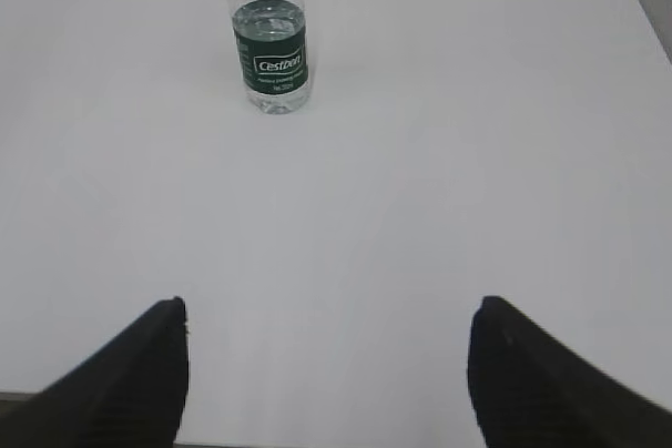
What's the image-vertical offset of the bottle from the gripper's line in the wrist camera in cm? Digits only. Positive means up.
+3.8
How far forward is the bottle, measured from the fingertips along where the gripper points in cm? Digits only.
33.2
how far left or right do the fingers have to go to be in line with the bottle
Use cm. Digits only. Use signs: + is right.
-3.6
